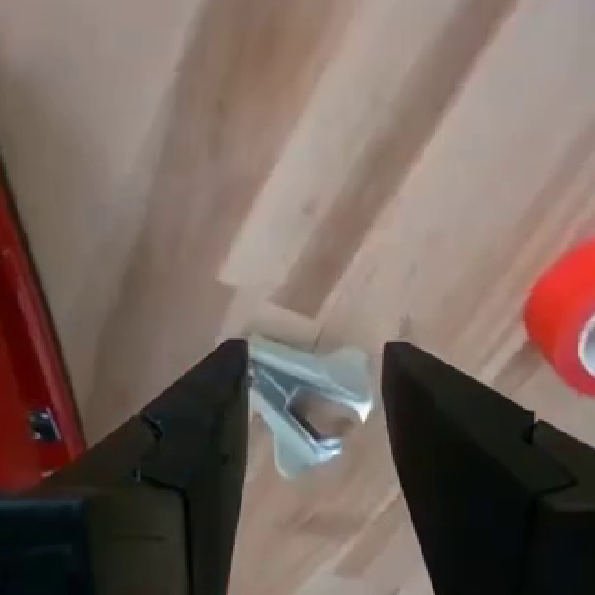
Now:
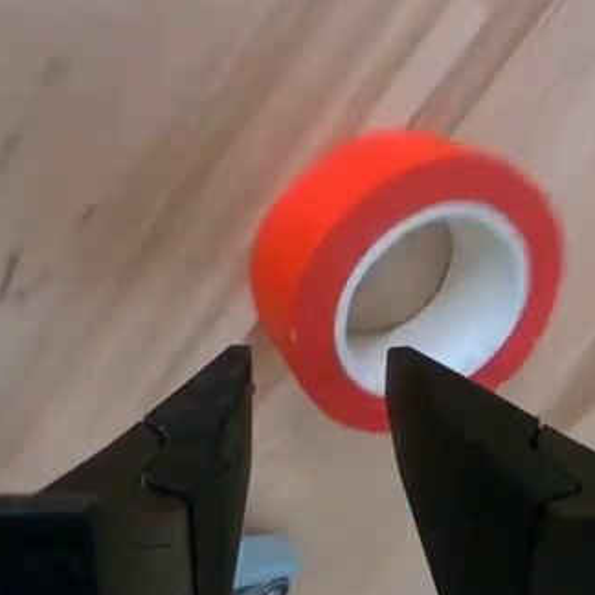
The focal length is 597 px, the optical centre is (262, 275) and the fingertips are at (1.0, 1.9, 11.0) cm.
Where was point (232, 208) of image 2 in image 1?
[514, 288]
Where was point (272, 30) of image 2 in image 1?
[541, 195]
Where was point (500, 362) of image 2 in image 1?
out of view
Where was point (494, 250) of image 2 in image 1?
out of view
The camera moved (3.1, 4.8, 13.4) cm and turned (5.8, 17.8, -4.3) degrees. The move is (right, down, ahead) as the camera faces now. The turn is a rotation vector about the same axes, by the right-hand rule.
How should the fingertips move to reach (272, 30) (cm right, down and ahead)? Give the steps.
Match in image 1: (541, 195)
Lens distortion: small
With the camera's turn undone = (541, 195) rotated by (-5.8, -17.8, 4.3) degrees = (339, 273)
Disparity in y = 273 − 30 = 243 px
Pixels from centre = 273 − 275 = -2 px
Depth = (focal length × move down − pixels from centre × move ahead) / disparity = (597 × 4.8 − (-2) × 13.4) / 243 = (2865.6 − (-26.8)) / 243 = 2892.4 / 243 = 11.9 cm
Right of the camera = (x − centre x) × depth / focal length = (272 − 262) × 11.9 / 597 = 0.2 cm
Down from the camera = (y − centre y) × depth / focal length = (30 − 275) × 11.9 / 597 = -4.9 cm
Offset = (right, down, depth) − fingertips = (0.2, -4.9, 11.9) − (1.0, 1.9, 11.0) = (-0.8, -6.8, 0.9) cm
Between the fingers? no
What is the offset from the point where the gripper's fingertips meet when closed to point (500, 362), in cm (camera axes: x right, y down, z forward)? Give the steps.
Match in image 1: out of view, so can't triangulate
Depth ≈ 14.1 cm
Right of the camera = (x − centre x) × depth / focal length = (500 − 262) × 14.1 / 597 = 5.6 cm
Down from the camera = (y − centre y) × depth / focal length = (362 − 275) × 14.1 / 597 = 2.1 cm
Offset = (right, down, depth) − fingertips = (5.6, 2.1, 14.1) − (1.0, 1.9, 11.0) = (4.6, 0.2, 3.1) cm
Between the fingers? no
